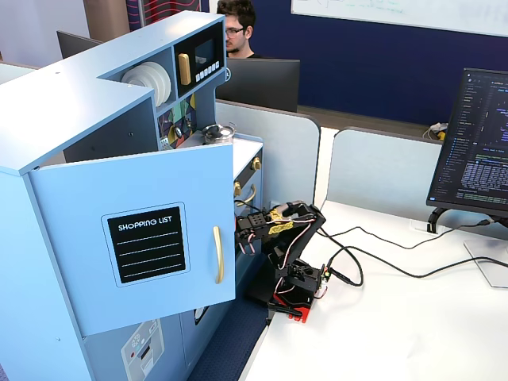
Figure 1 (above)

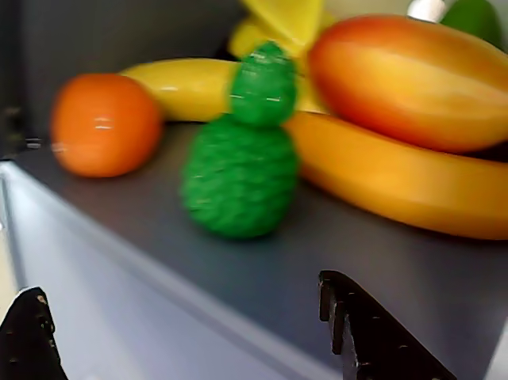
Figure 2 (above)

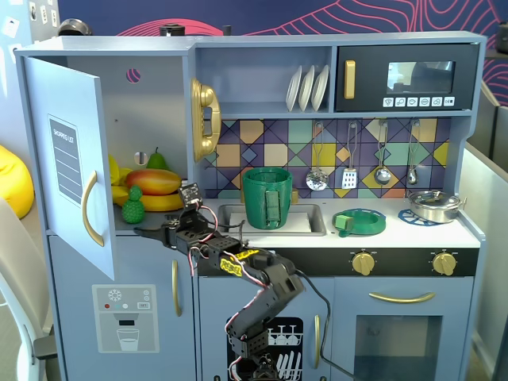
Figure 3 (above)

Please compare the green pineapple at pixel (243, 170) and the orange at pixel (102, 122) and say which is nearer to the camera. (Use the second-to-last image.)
the green pineapple
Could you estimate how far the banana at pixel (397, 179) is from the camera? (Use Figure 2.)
8 inches
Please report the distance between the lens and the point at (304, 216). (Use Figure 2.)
8 inches
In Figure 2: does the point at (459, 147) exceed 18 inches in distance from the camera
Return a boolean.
false
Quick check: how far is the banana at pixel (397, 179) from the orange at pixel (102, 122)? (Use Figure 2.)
5 inches
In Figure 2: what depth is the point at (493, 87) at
7 inches
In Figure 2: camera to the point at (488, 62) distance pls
7 inches
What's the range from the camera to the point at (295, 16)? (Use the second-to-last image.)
11 inches
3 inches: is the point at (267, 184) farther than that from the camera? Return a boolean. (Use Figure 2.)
true
